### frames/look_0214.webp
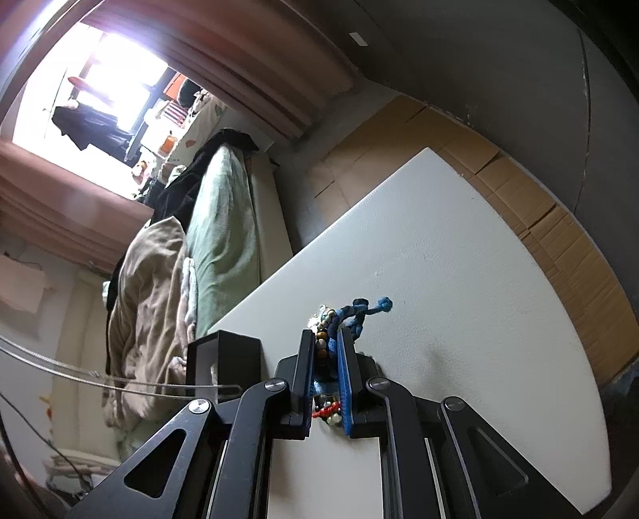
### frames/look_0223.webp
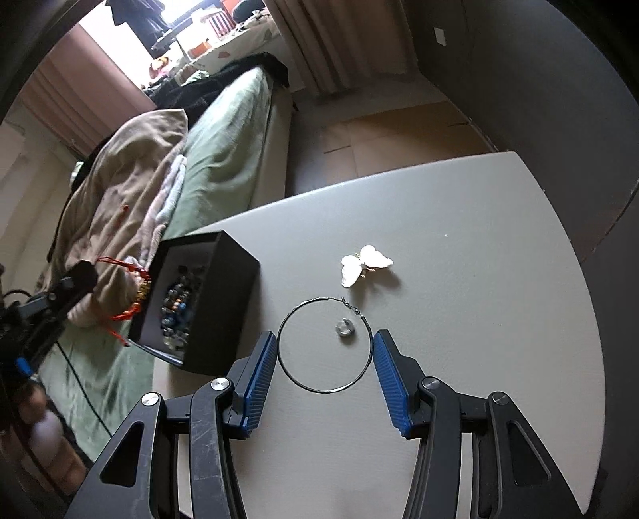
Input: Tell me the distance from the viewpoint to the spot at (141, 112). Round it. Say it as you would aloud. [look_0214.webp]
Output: one hundred fifty-two centimetres
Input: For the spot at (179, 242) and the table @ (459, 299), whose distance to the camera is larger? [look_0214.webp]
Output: the spot at (179, 242)
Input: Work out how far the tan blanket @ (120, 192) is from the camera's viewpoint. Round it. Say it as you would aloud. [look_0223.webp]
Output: thirty-seven centimetres
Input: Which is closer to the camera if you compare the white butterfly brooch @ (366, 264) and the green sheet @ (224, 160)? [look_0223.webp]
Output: the white butterfly brooch
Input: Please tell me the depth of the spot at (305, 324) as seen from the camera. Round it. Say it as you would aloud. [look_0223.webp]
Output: nineteen centimetres
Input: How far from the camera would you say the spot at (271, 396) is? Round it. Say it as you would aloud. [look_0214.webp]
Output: seven centimetres
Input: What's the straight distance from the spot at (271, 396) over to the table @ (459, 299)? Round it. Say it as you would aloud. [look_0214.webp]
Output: fifteen centimetres
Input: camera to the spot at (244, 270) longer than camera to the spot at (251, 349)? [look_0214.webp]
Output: yes
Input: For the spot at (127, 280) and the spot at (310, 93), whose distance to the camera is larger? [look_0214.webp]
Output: the spot at (310, 93)
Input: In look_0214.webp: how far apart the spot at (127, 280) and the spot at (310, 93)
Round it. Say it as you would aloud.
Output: one hundred thirty-two centimetres
